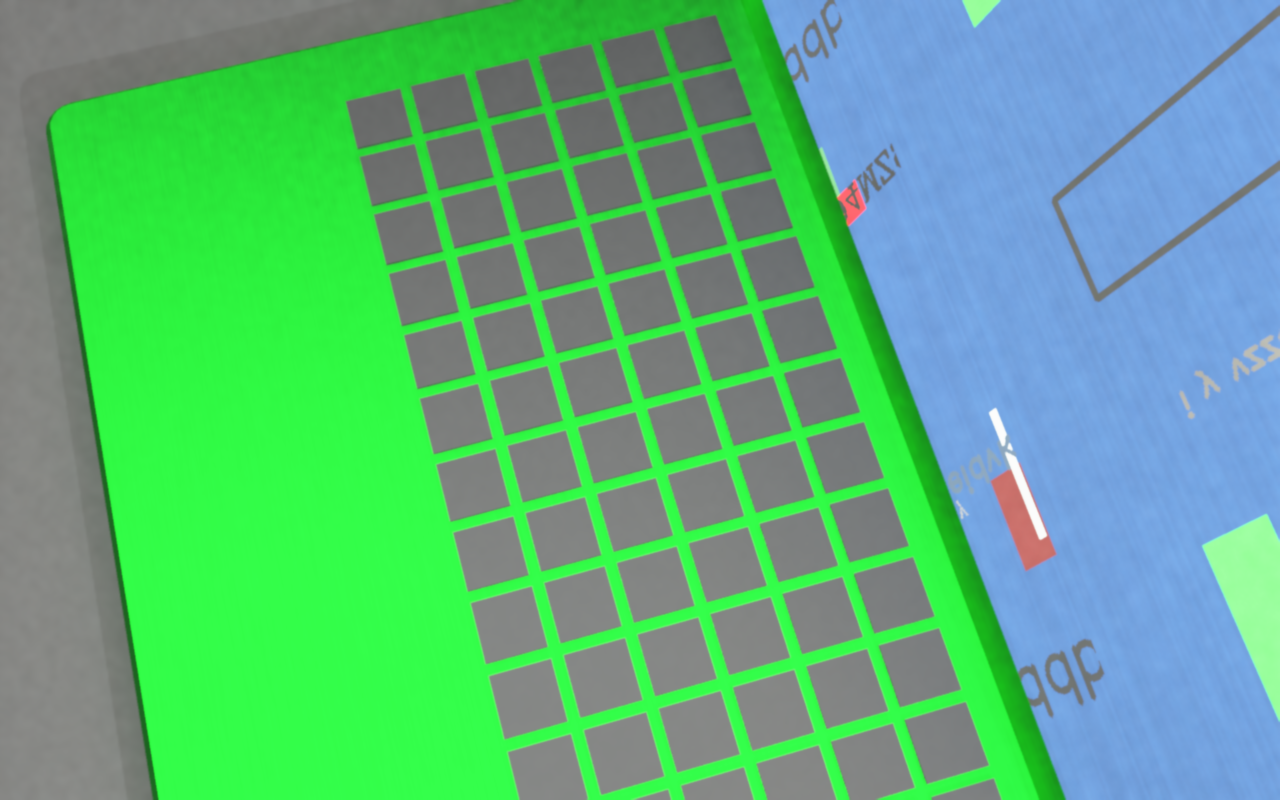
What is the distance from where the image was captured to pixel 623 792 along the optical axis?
0.348 meters

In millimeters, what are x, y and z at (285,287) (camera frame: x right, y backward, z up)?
(-97, -396, 31)

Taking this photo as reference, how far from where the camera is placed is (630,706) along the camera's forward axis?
0.356 metres

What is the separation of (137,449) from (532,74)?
152 millimetres

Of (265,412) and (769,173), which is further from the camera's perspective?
(769,173)

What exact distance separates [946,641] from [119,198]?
25.4 centimetres

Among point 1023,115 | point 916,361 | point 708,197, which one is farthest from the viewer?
point 708,197

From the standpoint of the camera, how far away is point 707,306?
39.4cm

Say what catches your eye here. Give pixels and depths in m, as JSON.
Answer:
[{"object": "laptop", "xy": [698, 403], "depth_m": 0.384}]

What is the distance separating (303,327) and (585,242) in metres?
0.080

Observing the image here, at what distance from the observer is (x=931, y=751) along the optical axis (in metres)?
0.352

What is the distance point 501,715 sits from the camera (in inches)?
13.92

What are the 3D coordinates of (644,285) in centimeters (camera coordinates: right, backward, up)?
(0.1, -39.6, 3.1)

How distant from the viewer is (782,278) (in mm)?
397

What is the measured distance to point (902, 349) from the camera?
1.244ft

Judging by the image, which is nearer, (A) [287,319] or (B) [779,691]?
(B) [779,691]

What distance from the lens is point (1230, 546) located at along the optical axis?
29.6 centimetres

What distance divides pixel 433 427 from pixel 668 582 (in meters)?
0.074
